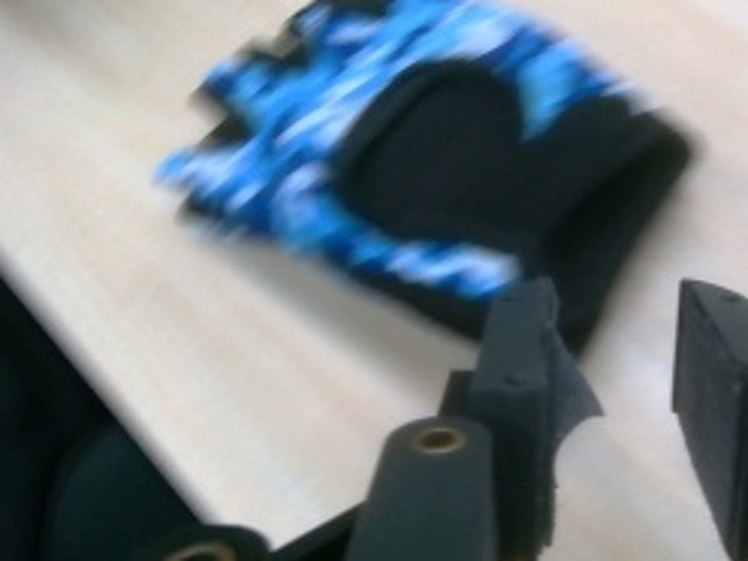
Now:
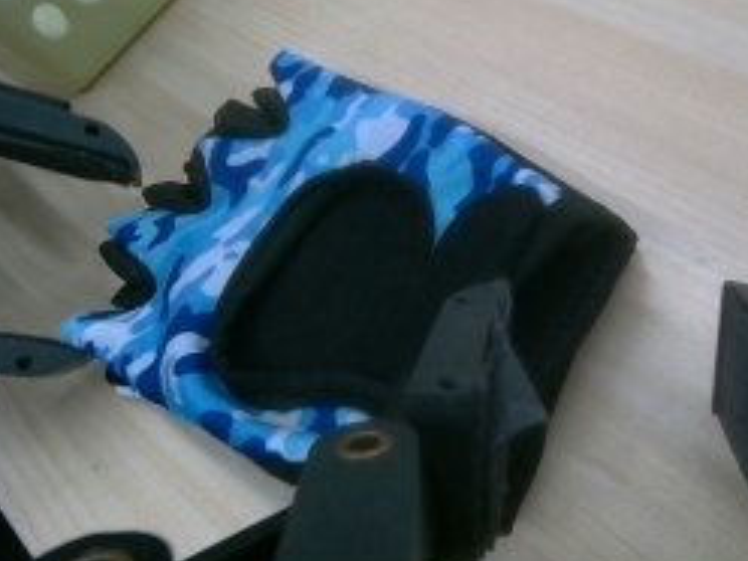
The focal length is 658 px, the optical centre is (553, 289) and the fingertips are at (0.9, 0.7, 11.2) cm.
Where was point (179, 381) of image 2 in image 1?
[297, 209]
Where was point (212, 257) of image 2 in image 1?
[319, 116]
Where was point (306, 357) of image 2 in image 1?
[420, 203]
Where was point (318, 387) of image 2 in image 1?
[436, 225]
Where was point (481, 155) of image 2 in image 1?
[570, 72]
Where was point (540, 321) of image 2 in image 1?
[601, 219]
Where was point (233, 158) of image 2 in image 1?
[334, 36]
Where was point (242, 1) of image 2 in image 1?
out of view
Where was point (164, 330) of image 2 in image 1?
[271, 169]
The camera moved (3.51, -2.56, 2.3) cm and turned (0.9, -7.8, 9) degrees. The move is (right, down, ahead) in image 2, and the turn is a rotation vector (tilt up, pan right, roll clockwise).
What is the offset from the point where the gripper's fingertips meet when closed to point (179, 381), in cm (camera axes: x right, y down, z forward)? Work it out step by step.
Match in image 1: (297, 209)
Lens distortion: small
Without the rotation = (297, 209) rotated by (-0.9, 7.8, -9) degrees = (387, 255)
Disparity in x = 387 - 179 = 208 px
Pixels from centre = 387 - 553 = -166 px
Depth = (focal length * move right - pixels from centre * move ahead) / disparity = (658 * 3.51 - (-166) * 2.3) / 208 = (2309.58 - (-381.8)) / 208 = 2691.38 / 208 = 12.9 cm
Right of the camera = (x - centre x) * depth / focal length = (179 - 553) * 12.9 / 658 = -7.3 cm
Down from the camera = (y - centre y) * depth / focal length = (381 - 289) * 12.9 / 658 = 1.8 cm
From the fingertips = (right, down, depth) - fingertips = (-7.3, 1.8, 12.9) - (0.9, 0.7, 11.2) = (-8.2, 1.1, 1.7) cm
Between the fingers? no
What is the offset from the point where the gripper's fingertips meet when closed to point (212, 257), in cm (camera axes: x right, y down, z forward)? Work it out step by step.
Match in image 1: (319, 116)
Lens distortion: small
Without the rotation = (319, 116) rotated by (-0.9, 7.8, -9) degrees = (394, 164)
Disparity in x = 394 - 212 = 182 px
Pixels from centre = 394 - 553 = -159 px
Depth = (focal length * move right - pixels from centre * move ahead) / disparity = (658 * 3.51 - (-159) * 2.3) / 182 = (2309.58 - (-365.7)) / 182 = 2675.28 / 182 = 14.7 cm
Right of the camera = (x - centre x) * depth / focal length = (212 - 553) * 14.7 / 658 = -7.6 cm
Down from the camera = (y - centre y) * depth / focal length = (257 - 289) * 14.7 / 658 = -0.7 cm
From the fingertips = (right, down, depth) - fingertips = (-7.6, -0.7, 14.7) - (0.9, 0.7, 11.2) = (-8.5, -1.4, 3.5) cm
Between the fingers? no
